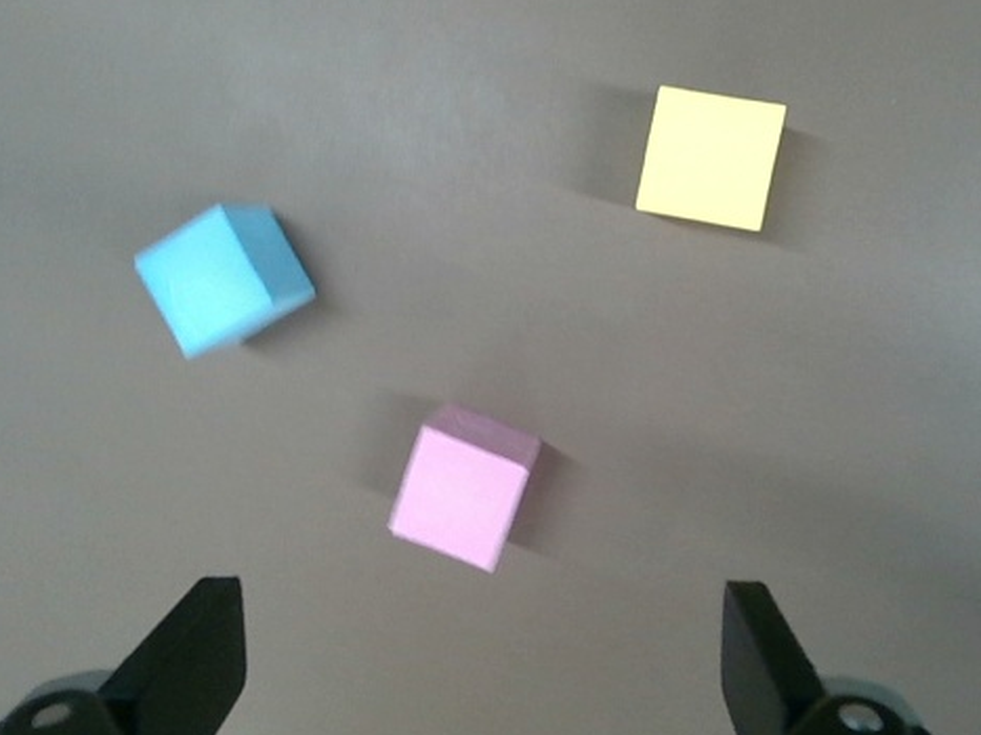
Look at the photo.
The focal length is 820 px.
> I'm aiming for the yellow block near (711, 156): left or right from here?
right
> What's the hand-relative offset to the light blue cube? (Unit: centimetres)
left 15.4, up 6.2 and forward 27.6
> What is the lateral distance, with direction, from the gripper tips to the pink block near (461, 484)? (Unit: centimetres)
left 2.9
> Tell me whether the jaws would still fall short of the pink block near (461, 484) once pushed 60 centimeters along their axis. Answer yes or no.
no
> depth from camera for the yellow block near (711, 156)
(Unit: centimetres)
39.1
